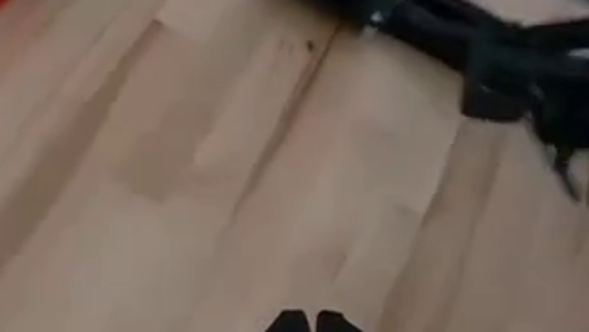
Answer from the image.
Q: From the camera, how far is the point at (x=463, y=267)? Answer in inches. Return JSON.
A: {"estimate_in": 19.7}
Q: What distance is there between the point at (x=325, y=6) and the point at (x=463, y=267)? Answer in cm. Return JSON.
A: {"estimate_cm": 27.2}
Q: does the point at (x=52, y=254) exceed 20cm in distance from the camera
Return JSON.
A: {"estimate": true}
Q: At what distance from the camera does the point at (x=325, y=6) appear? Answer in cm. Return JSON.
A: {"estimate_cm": 60.2}
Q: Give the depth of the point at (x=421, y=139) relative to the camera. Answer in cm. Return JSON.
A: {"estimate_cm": 55.6}
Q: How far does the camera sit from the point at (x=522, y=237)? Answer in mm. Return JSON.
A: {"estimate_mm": 535}
